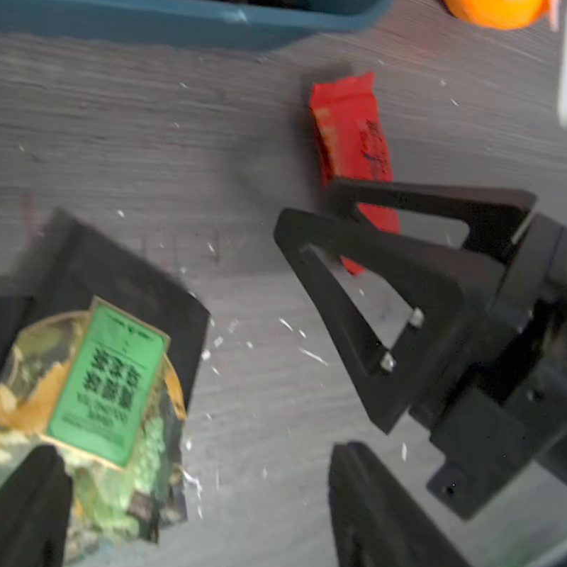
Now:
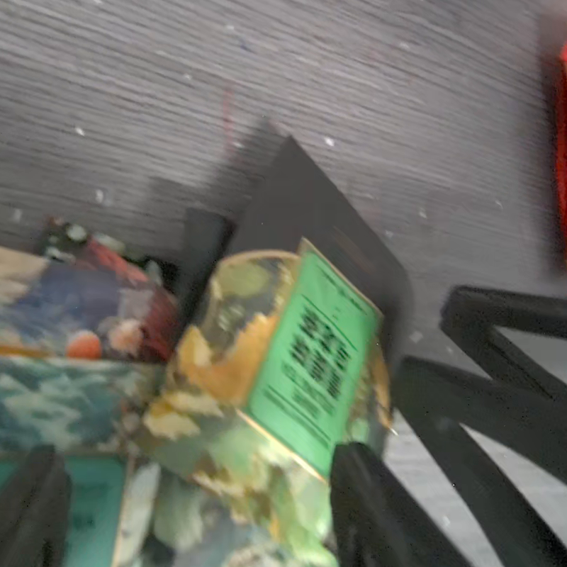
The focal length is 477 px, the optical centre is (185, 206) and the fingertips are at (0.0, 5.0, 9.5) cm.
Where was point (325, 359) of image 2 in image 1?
[116, 382]
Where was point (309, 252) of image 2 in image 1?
[99, 306]
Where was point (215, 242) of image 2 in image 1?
[17, 317]
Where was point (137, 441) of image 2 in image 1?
out of view
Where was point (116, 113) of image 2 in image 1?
out of view
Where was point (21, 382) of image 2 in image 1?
out of view
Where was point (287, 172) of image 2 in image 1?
[75, 250]
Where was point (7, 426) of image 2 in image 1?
out of view
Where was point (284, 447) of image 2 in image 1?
[85, 452]
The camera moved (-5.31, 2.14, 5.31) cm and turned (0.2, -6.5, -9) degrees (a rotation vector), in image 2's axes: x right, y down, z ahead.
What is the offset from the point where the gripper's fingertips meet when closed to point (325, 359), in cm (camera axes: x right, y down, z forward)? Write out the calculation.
Same point in image 1: (116, 382)
Lens distortion: small
With the camera's turn undone = (116, 382) rotated by (-0.2, 6.5, 9) degrees = (144, 373)
Parallax in x = 144 - 325 = -181 px
Pixels from centre = 144 - 185 = -41 px
Depth = (focal length * move right - pixels from centre * move ahead) / parallax = (477 * (-5.31) - (-41) * 5.31) / (-181) = (-2532.87 - (-217.71)) / (-181) = -2315.16 / (-181) = 12.8 cm
Right of the camera ≈ 3.7 cm
Down from the camera ≈ 3.8 cm
Offset = (right, down, depth) - fingertips = (3.7, 3.8, 12.8) - (0.0, 5.0, 9.5) = (3.7, -1.2, 3.3) cm
Between the fingers? no
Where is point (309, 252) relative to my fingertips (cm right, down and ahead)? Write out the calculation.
Same point in image 1: (99, 306)
Lens distortion: small
With the camera's turn undone = (99, 306) rotated by (-0.2, 6.5, 9) degrees = (139, 296)
Parallax in x = 139 - 309 = -170 px
Pixels from centre = 139 - 185 = -46 px
Depth = (focal length * move right - pixels from centre * move ahead) / parallax = (477 * (-5.31) - (-46) * 5.31) / (-170) = (-2532.87 - (-244.26)) / (-170) = -2288.61 / (-170) = 13.5 cm
Right of the camera = (x - centre x) * depth / focal length = (309 - 185) * 13.5 / 477 = 3.5 cm
Down from the camera = (y - centre y) * depth / focal length = (252 - 206) * 13.5 / 477 = 1.3 cm
Offset = (right, down, depth) - fingertips = (3.5, 1.3, 13.5) - (0.0, 5.0, 9.5) = (3.5, -3.7, 4.0) cm
Between the fingers? no
